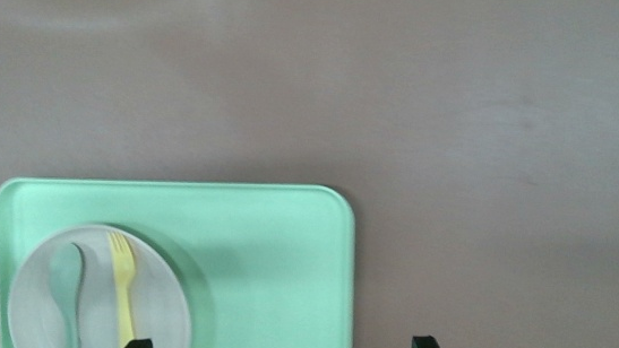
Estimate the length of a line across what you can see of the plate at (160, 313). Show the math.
Real span ≈ 18.3 cm
Edge pixels: (8, 308), (188, 314)
Span in pixels = √((188 − 8)² + (314 − 308)²) = 180 px
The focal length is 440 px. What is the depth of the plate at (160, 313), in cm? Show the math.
Depth = focal length × real span ÷ span in pixels = 440 × 18.3 ÷ 180 = 44.7 cm
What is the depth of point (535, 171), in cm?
38.6
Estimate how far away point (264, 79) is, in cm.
41.8
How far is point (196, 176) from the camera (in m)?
0.43
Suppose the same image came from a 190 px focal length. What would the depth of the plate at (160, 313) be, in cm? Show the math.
Depth = focal length × real span ÷ span in pixels = 190 × 18.3 ÷ 180 = 19.3 cm
